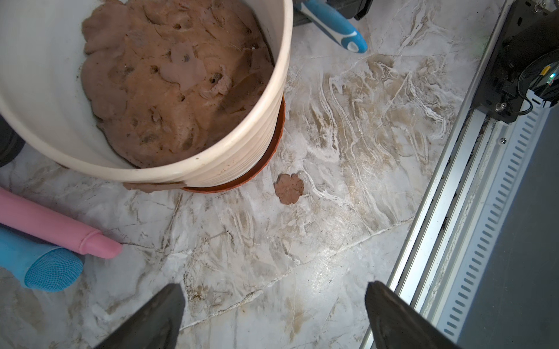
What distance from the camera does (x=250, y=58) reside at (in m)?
0.201

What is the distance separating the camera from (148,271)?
26.7 centimetres

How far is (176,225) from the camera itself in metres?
0.276

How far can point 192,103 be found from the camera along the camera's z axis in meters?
0.182

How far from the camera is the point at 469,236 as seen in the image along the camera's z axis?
1.013ft

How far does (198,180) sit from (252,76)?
0.111 m

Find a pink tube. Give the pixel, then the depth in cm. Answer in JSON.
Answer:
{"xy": [53, 225], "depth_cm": 23.8}

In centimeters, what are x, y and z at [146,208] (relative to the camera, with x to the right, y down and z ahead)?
(-19.0, 4.6, 27.5)

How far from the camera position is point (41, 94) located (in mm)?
148

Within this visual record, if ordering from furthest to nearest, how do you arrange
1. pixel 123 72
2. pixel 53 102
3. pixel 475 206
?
pixel 475 206, pixel 123 72, pixel 53 102

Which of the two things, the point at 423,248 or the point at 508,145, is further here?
the point at 508,145

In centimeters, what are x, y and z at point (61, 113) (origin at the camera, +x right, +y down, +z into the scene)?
(-17.7, -4.6, 15.7)

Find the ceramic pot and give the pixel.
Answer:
[265, 129]

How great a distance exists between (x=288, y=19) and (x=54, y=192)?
36.7 cm

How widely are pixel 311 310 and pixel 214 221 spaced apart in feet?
0.603

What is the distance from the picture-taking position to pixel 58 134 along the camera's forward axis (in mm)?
142

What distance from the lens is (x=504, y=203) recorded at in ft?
1.048

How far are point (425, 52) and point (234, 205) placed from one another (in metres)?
0.387

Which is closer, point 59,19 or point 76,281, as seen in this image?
point 59,19
